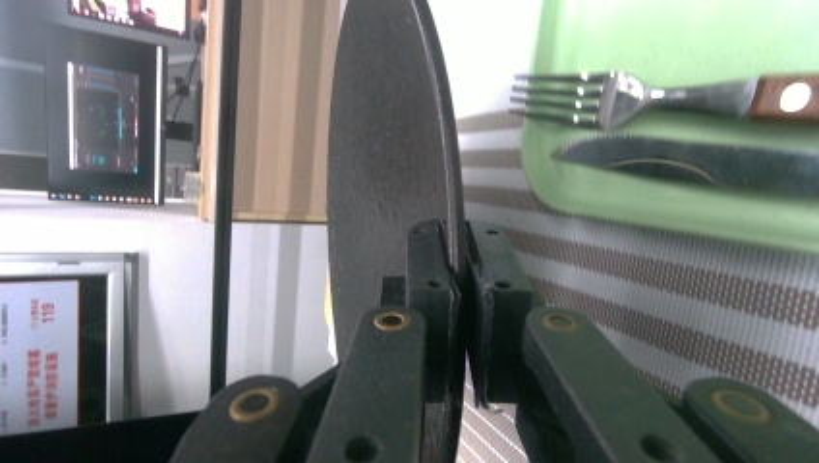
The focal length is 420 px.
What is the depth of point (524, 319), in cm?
7.4
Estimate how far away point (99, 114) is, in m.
1.52
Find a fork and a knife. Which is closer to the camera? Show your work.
Fork: pixel (584, 101), depth ≈ 19.1 cm
Knife: pixel (771, 170), depth ≈ 12.8 cm
Depths: 12.8 < 19.1
Answer: knife
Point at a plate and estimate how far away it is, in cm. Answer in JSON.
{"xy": [684, 43], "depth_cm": 15.3}
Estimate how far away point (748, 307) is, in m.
0.14
